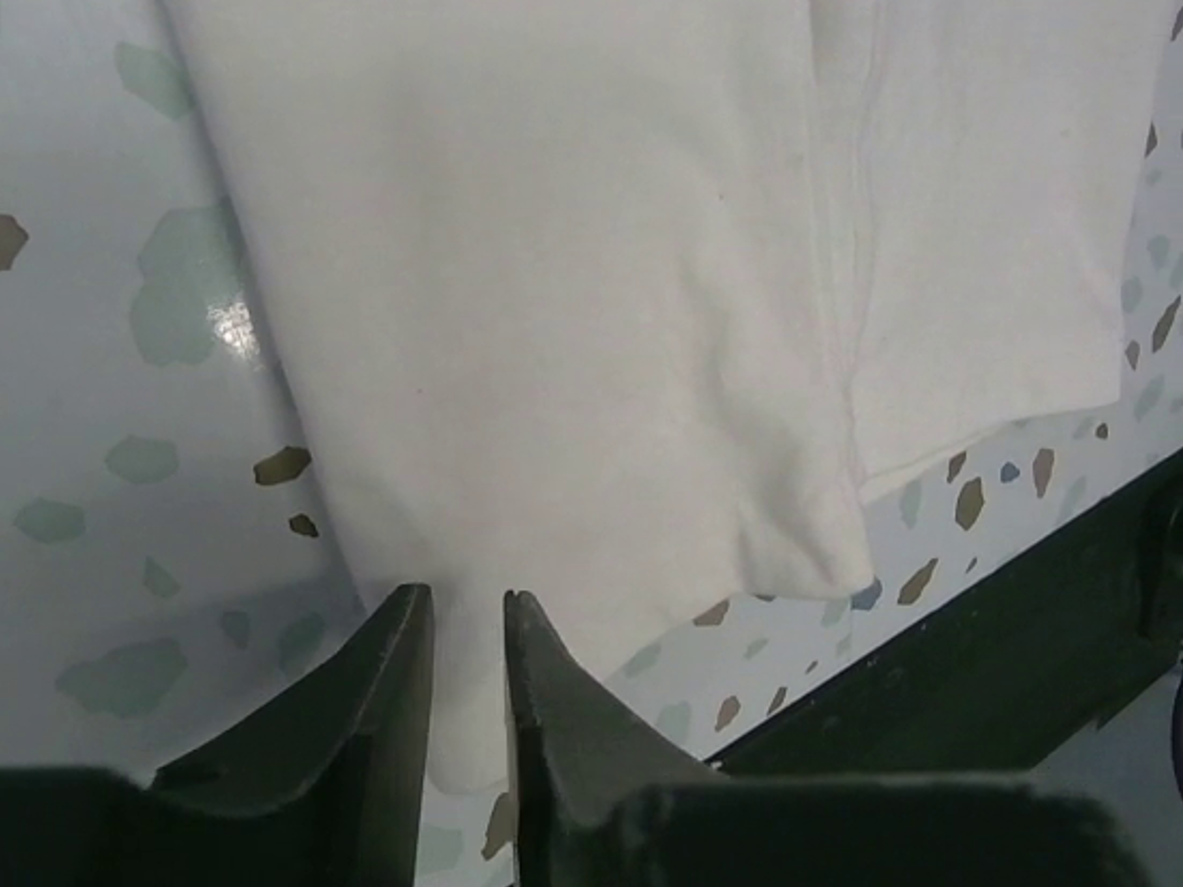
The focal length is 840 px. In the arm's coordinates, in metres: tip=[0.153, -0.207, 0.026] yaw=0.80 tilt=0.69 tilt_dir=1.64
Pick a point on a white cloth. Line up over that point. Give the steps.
White cloth: pixel (520, 162)
Going straight down, the gripper lands at: (427, 565)
Gap right in the image: about 0.022 m
Gap up in the image: about 0.074 m
Image right, in the arm's axes = (cos(yaw), sin(yaw)) = (cos(0.80), sin(0.80)) = (0.697, 0.717)
Image up, in the arm's axes = (-sin(yaw), cos(yaw)) = (-0.717, 0.697)
Move = gap right * image right + gap up * image up = 0.022 * (0.697, 0.717) + 0.074 * (-0.717, 0.697) = (-0.038, 0.067) m
Target = tip + move = (0.153, -0.207) + (-0.038, 0.067) = (0.115, -0.140) m
Length of the move = sqrt((-0.038)^2 + 0.067^2) = 0.077 m
Lined up before moving (within 0.02 m)? 0.077 >= 0.02, so no
